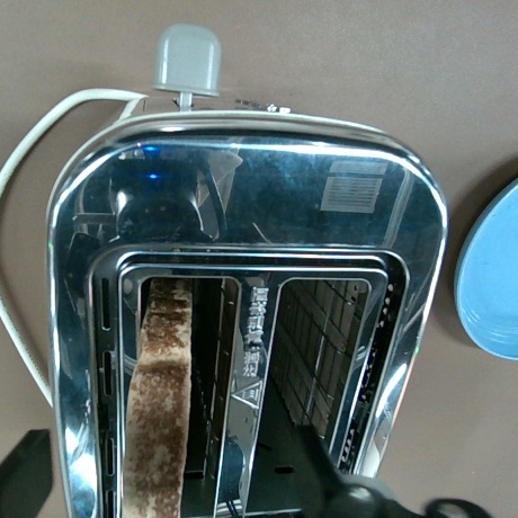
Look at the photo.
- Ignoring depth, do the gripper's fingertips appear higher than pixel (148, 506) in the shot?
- Yes.
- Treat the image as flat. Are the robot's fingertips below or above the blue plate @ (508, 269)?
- Below.
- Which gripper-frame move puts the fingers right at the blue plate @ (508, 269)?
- 28.2 cm to the right; 4.8 cm up; 22.7 cm forward.
